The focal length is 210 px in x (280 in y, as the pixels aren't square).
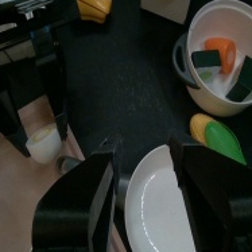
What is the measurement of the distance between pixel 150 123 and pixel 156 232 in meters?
0.112

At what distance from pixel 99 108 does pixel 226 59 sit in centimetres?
19.6

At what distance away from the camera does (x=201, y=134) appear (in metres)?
0.287

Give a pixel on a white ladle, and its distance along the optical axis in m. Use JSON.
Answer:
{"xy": [167, 209], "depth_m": 0.284}

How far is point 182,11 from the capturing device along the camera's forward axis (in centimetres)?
33.1

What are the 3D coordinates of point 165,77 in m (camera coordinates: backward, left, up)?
(-0.327, -0.061, 0.057)

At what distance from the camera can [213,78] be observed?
0.308 meters

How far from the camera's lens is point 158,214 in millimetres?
283

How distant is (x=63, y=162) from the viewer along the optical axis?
274 mm

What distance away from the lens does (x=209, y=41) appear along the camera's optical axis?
0.313 metres

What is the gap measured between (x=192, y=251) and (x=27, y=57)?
1.075ft

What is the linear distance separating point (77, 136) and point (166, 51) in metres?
0.172

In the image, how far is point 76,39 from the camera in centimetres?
34.9

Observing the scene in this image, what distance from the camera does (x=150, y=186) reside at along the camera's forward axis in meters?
0.292

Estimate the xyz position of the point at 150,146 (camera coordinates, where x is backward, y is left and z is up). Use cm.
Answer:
(-30.1, -3.5, -2.1)
